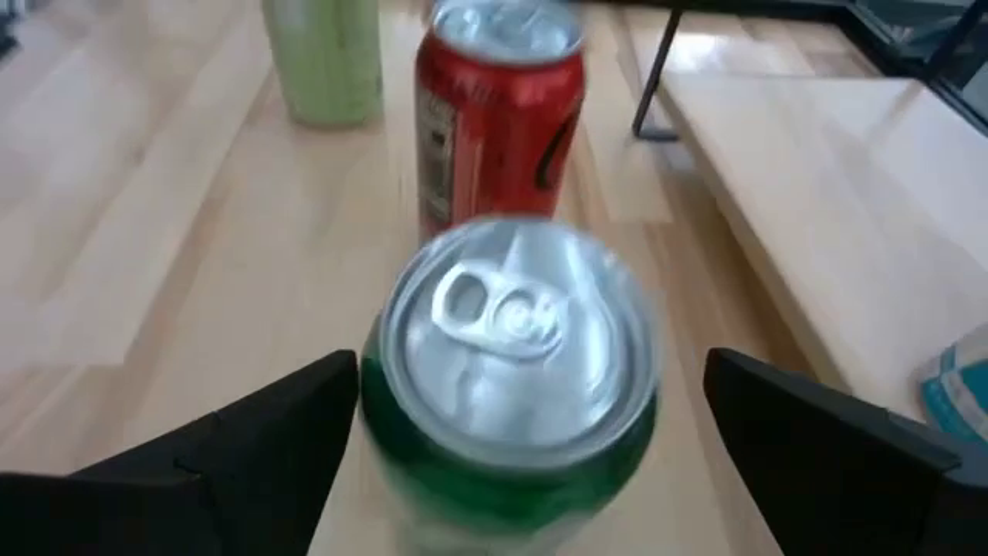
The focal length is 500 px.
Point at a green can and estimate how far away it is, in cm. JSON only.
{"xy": [510, 379], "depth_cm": 9.2}
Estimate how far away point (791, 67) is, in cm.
44.1
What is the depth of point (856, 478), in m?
0.07
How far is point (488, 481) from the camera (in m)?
0.09
